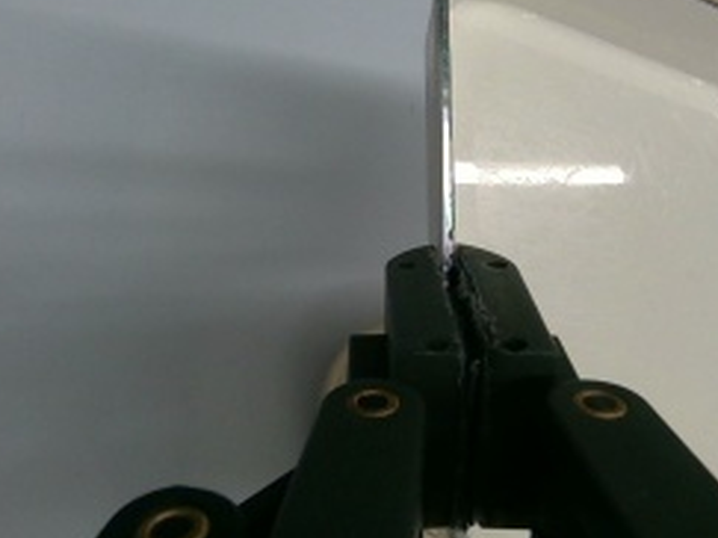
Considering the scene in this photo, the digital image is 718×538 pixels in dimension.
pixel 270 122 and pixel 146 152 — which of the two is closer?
pixel 146 152

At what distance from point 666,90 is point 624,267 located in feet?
0.210

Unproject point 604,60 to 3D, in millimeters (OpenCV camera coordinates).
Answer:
(67, -57, 171)

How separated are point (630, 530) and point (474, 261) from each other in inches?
1.85

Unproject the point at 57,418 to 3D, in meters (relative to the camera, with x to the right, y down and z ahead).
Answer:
(-0.080, 0.040, 0.174)

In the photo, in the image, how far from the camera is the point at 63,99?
0.210m

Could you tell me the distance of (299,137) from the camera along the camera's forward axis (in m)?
0.248

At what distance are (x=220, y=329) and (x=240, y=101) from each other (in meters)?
0.090

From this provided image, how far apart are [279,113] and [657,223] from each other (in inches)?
5.77

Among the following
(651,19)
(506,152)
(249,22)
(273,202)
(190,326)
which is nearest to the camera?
(506,152)

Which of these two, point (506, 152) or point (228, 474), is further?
point (228, 474)

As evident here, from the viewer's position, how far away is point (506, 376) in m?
0.075

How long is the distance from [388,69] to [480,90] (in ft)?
0.487

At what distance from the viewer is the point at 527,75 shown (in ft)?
0.520

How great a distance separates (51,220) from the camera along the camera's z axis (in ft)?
0.635

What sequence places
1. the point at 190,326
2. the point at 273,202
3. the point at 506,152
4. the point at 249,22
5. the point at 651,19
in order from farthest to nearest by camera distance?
the point at 249,22 > the point at 273,202 > the point at 190,326 > the point at 651,19 > the point at 506,152

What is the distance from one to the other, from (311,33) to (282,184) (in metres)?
0.079

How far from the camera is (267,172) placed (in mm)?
235

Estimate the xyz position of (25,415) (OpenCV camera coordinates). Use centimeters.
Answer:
(-8.7, 3.8, 17.1)

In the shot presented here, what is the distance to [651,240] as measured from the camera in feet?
0.514

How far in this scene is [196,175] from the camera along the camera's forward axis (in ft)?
0.725

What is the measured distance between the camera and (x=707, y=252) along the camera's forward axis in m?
0.163
